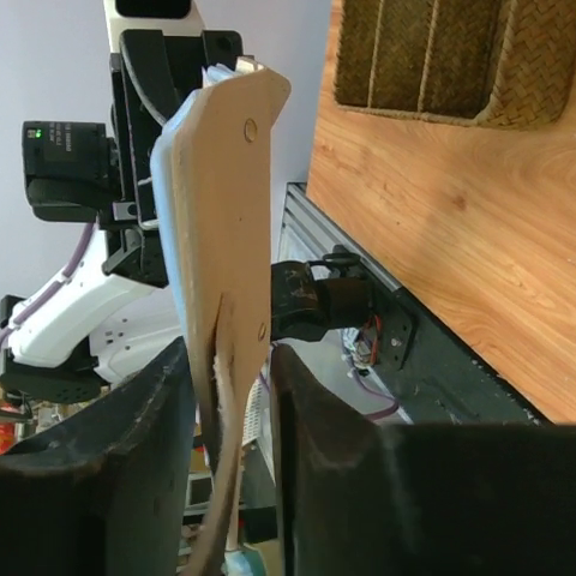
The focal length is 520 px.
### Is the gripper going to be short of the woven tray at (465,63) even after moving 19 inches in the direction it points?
No

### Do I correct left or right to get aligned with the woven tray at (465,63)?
right

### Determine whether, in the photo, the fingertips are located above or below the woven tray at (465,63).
Below

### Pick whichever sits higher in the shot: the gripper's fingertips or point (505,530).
The gripper's fingertips

